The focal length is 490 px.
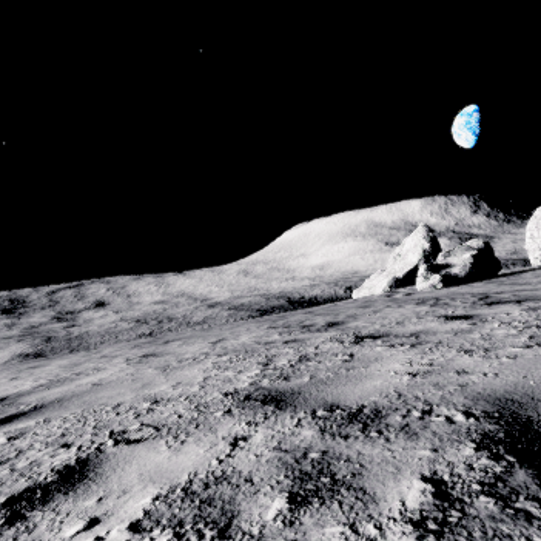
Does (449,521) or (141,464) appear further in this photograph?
(141,464)

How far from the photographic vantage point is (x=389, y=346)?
4.10m

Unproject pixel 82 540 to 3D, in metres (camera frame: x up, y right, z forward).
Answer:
(-0.81, -0.54, 1.65)

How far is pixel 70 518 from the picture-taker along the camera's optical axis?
1.85 m

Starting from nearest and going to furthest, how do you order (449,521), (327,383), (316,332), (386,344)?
(449,521) → (327,383) → (386,344) → (316,332)

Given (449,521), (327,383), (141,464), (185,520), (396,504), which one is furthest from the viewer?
(327,383)

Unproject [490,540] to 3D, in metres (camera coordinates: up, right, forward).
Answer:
(-0.60, 0.50, 1.06)

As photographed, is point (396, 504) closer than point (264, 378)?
Yes

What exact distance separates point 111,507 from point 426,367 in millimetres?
1849

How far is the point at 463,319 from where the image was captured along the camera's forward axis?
487cm

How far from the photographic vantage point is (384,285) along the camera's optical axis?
32289 millimetres

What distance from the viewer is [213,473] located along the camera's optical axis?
1.94m

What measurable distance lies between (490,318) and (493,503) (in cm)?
373

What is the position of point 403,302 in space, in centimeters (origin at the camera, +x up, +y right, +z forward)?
(-70, 281, 999)

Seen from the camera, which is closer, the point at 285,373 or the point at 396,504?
the point at 396,504

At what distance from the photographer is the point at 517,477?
1.30 meters

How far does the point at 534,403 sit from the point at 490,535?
0.94 metres

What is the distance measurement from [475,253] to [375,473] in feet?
44.2

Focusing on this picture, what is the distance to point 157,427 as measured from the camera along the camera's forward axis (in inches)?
114

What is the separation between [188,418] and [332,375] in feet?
3.12

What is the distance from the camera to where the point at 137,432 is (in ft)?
9.50

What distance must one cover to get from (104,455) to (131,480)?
537 mm

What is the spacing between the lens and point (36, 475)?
8.20 ft
